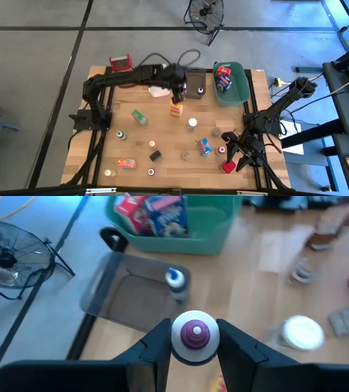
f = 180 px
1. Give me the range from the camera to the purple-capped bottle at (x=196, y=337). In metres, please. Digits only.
0.088
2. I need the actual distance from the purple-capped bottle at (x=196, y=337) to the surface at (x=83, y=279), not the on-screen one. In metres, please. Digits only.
1.614
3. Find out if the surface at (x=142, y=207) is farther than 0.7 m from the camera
Nope
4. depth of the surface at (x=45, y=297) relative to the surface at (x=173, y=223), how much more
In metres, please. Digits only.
1.091
